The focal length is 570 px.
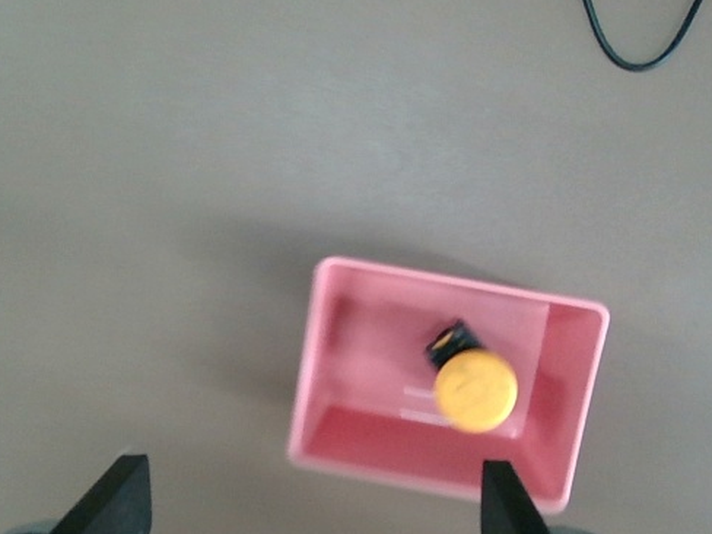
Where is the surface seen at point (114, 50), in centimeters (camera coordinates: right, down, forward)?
(-14.8, -13.3, 34.5)

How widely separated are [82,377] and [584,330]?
1.023 ft

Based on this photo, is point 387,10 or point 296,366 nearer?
point 387,10

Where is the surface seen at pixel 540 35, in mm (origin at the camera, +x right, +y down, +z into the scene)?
(108, -135, 328)

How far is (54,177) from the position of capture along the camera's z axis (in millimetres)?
356

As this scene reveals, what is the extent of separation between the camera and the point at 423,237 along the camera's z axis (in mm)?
345

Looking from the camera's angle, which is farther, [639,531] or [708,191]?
[639,531]

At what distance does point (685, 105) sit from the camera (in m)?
0.327

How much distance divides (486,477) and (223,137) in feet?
0.883

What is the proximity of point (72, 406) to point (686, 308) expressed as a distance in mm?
396

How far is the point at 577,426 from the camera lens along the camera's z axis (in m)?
0.289

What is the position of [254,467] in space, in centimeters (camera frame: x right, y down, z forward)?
(-6.7, 13.2, 36.9)

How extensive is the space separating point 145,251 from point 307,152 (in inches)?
4.76

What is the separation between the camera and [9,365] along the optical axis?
14.67 inches

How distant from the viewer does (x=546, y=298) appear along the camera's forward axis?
11.21 inches

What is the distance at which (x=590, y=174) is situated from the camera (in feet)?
1.097

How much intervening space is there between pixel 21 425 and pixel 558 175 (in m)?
0.383

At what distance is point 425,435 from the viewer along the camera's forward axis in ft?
1.106

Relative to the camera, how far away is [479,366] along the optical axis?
0.884 feet

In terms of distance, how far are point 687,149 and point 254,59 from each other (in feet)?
0.863

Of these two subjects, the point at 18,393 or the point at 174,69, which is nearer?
the point at 174,69
